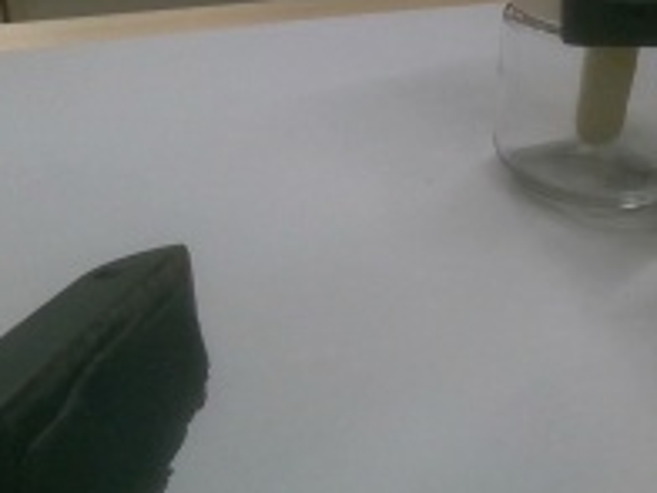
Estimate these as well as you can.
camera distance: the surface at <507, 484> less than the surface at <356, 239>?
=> Yes
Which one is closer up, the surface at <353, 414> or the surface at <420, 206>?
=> The surface at <353, 414>
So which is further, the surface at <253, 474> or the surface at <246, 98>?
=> The surface at <246, 98>
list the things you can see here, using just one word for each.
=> jar, gripper, surface
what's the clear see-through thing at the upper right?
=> it's a glass jar.
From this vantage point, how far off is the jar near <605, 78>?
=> 24.4 cm
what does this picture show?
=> a clear glass container with a pale yellowish rod-like thing inside sits on a white surface, with a dark gripper finger poking in at the lower left.
